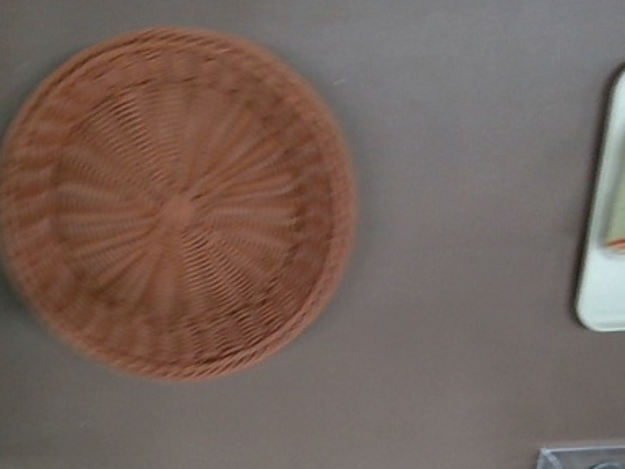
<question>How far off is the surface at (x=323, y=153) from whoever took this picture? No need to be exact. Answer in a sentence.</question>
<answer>Along the camera's viewing axis, the surface at (x=323, y=153) is 525 mm out.</answer>
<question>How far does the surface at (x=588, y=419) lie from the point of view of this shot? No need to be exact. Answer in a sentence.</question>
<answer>The distance between the lens and the surface at (x=588, y=419) is 703 mm.</answer>
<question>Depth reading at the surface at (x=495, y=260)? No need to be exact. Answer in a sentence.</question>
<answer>The depth of the surface at (x=495, y=260) is 636 mm.</answer>
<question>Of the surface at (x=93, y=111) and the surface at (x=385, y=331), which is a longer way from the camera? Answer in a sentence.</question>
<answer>In terms of distance to the camera, between the surface at (x=93, y=111) and the surface at (x=385, y=331) the larger belongs to the surface at (x=385, y=331).</answer>
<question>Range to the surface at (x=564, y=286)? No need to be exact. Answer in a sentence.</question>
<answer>From where the picture was taken, the surface at (x=564, y=286) is about 656 mm away.</answer>
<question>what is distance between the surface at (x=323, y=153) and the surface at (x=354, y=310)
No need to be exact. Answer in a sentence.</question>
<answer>The straight-line distance between the surface at (x=323, y=153) and the surface at (x=354, y=310) is 174 mm.</answer>
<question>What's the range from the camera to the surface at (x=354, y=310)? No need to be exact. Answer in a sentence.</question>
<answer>From the lens, the surface at (x=354, y=310) is about 622 mm away.</answer>
